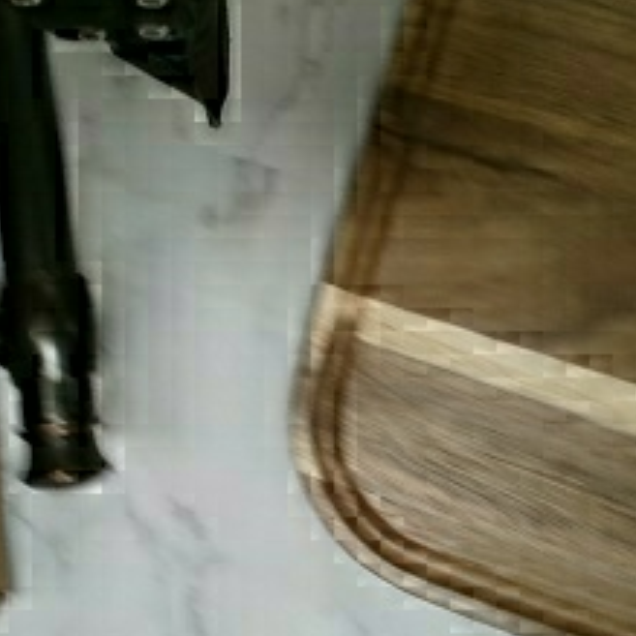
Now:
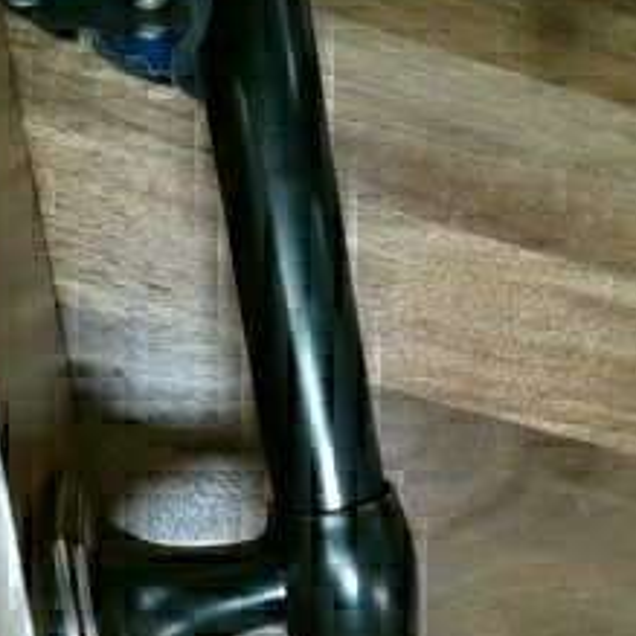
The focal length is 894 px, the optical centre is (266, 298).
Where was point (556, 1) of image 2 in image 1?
out of view
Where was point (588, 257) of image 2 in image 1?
out of view
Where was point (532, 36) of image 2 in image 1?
out of view
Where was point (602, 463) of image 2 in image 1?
out of view
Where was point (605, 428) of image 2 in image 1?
out of view
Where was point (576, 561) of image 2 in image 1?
out of view
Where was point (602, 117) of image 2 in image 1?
out of view
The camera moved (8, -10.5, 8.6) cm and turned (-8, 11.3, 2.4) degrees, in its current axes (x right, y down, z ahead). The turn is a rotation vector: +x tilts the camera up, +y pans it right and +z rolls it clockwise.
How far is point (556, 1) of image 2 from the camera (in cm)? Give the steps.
Match in image 1: out of view, so can't triangulate
Depth ≈ 22.9 cm
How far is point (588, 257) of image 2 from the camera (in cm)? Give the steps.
Match in image 1: out of view, so can't triangulate
Depth ≈ 23.6 cm
